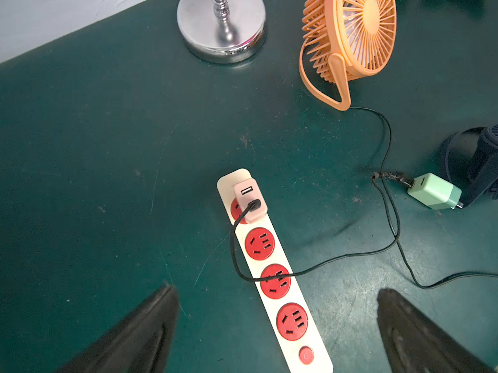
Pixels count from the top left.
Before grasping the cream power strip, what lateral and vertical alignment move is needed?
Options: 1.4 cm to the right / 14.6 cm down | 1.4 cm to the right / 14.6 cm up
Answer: 1.4 cm to the right / 14.6 cm down
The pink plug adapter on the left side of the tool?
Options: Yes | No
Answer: Yes
